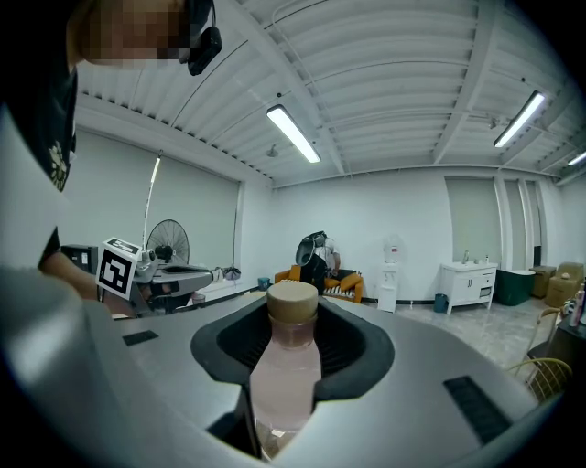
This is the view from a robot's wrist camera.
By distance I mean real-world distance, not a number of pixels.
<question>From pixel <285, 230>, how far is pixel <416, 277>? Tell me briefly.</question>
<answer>Around 3.10 m.</answer>
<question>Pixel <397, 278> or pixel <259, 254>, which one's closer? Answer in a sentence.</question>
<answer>I'd say pixel <397, 278>.</answer>
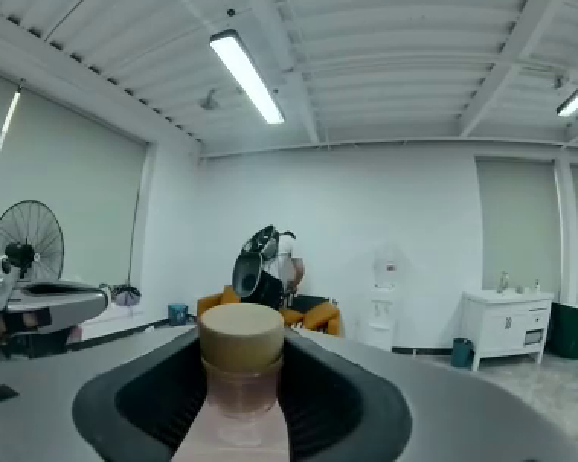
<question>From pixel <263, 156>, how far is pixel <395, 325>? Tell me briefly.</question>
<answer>Around 3.00 m.</answer>
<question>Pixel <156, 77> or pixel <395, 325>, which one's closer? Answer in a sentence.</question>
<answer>I'd say pixel <156, 77>.</answer>
